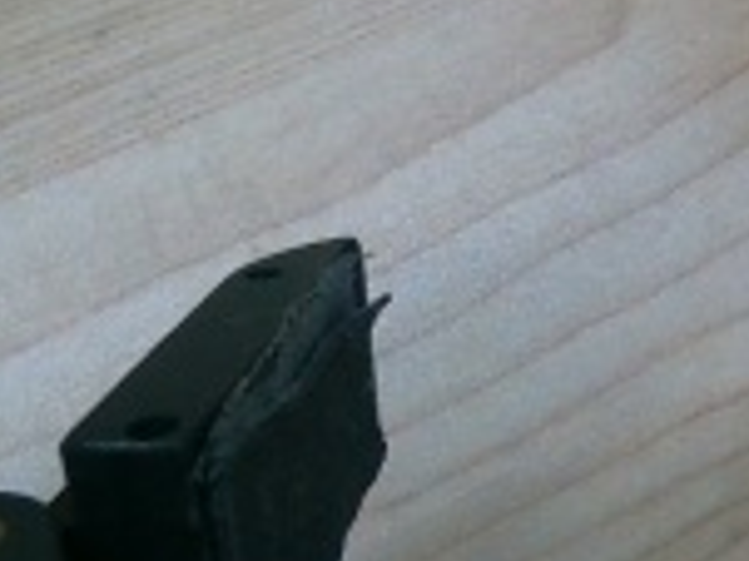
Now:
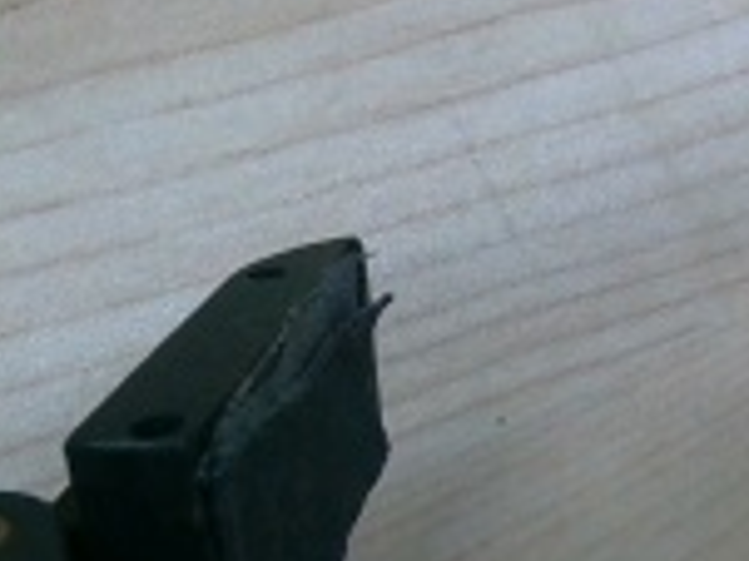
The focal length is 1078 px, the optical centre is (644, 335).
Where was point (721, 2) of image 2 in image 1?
[486, 359]
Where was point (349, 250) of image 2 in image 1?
on the gripper
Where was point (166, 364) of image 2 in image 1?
on the gripper
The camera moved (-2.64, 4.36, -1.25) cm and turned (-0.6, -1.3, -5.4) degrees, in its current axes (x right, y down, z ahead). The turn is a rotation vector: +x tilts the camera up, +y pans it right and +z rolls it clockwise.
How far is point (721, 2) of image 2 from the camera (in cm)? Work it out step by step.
In image 1: (486, 359)
Lens distortion: small
With the camera's turn undone = (486, 359) rotated by (0.6, 1.3, 5.4) degrees = (510, 334)
Parallax in y = 334 − 2 = 332 px
Pixels from centre = 334 − 335 = -1 px
Depth = (focal length × move down − pixels from centre × move ahead) ÷ parallax = (1078 × 4.36 − (-1) × (-1.25)) ÷ 332 = (4700.08 − 1.25) ÷ 332 = 4698.83 ÷ 332 = 14.2 cm
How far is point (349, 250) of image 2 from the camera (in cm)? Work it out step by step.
In image 1: it moves with the camera, so can't triangulate
Depth by eye ≈ 9.2 cm
